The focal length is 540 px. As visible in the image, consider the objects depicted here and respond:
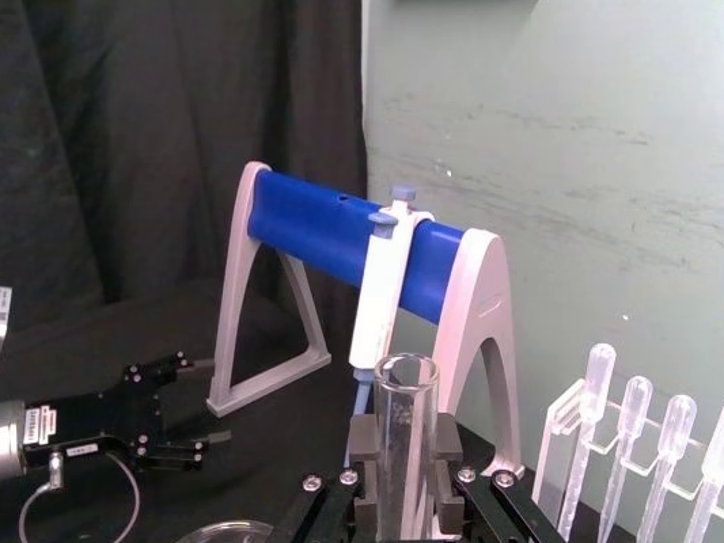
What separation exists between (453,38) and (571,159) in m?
0.260

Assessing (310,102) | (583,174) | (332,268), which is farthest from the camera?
(310,102)

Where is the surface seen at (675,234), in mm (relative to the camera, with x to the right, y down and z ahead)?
(385, -46, 649)

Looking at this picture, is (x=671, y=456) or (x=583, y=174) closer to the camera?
(x=671, y=456)

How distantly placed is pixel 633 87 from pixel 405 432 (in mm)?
639

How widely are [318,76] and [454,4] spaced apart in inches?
10.07

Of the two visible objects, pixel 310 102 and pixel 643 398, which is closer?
pixel 643 398

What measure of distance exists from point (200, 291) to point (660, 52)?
735 mm

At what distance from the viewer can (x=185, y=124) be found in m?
0.824

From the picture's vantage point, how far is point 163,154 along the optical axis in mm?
826

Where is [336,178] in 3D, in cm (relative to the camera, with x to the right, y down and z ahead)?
(-4.8, -17.4, 99.7)

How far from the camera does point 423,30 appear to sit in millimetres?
832

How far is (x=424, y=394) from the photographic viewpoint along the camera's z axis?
137 mm

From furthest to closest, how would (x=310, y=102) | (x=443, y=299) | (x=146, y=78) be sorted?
(x=310, y=102), (x=146, y=78), (x=443, y=299)

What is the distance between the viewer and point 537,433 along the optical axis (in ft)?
3.060

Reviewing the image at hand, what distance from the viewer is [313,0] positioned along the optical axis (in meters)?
0.853

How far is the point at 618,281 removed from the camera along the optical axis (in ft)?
2.388

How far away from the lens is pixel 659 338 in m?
0.711

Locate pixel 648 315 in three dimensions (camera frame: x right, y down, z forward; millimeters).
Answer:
(382, 59, 711)

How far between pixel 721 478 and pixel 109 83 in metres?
0.807

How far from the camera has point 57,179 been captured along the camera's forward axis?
2.408 feet

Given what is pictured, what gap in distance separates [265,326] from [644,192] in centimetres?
54.2

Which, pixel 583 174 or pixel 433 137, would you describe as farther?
pixel 433 137
